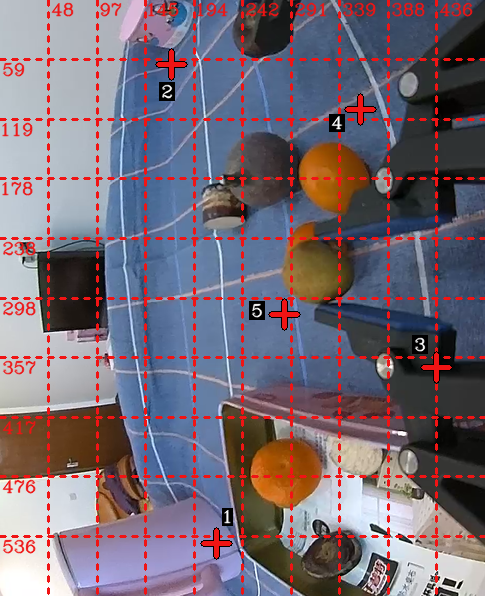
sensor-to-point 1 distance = 0.302 metres
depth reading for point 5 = 0.218 metres
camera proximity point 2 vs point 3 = Point 3
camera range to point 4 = 0.150 metres
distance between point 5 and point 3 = 0.154 metres
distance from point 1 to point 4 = 0.444 metres
